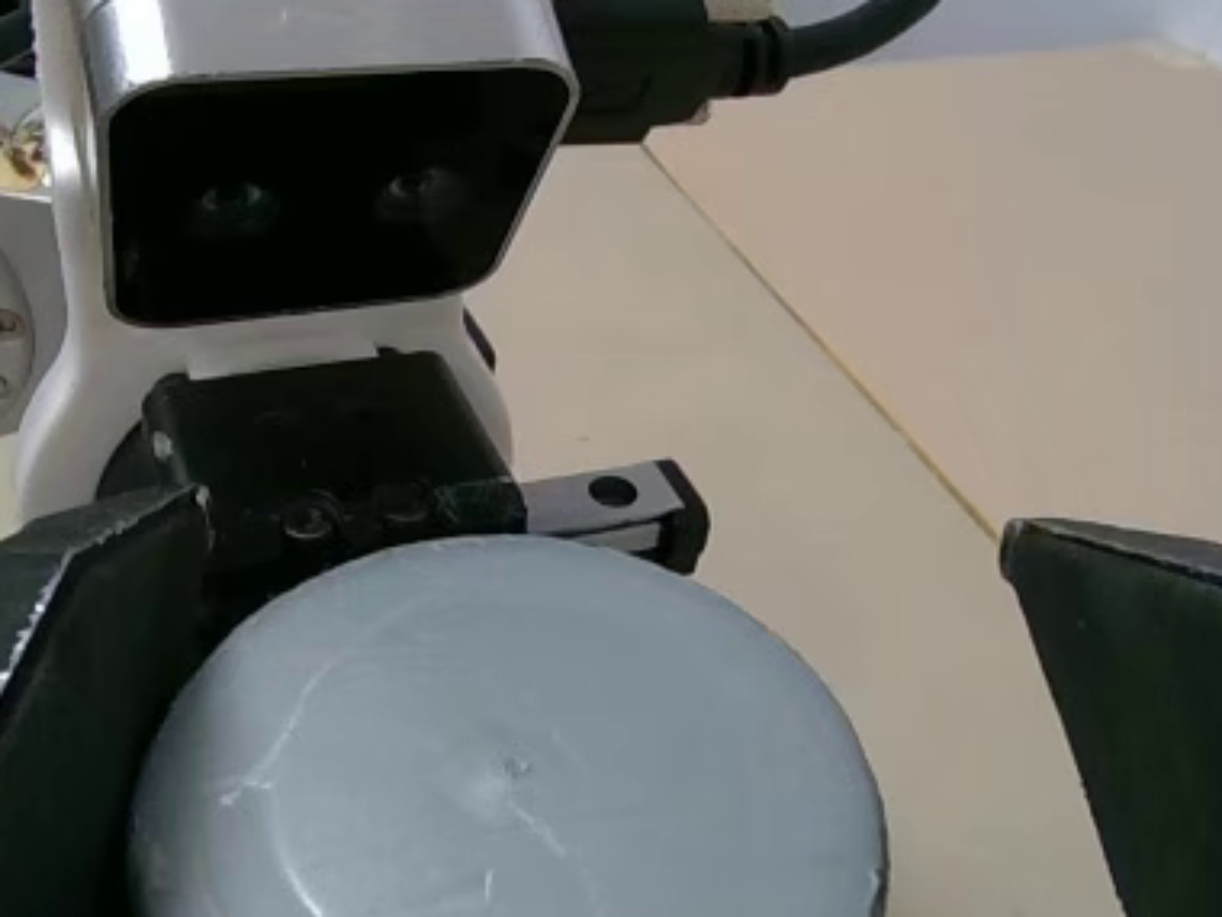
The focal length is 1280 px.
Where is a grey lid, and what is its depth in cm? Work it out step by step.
Location: (483, 760)
Endpoints: (155, 747), (878, 906)
Size in the image = sqrt((878 - 155)^2 + (906 - 747)^2) = 740 px
Physical size ≈ 4.5 cm
Depth = focal length * physical size / size in the image = 1280 * 4.5 / 740 = 7.8 cm
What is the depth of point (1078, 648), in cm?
9.2
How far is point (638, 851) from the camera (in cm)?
7.7
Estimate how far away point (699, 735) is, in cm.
8.4
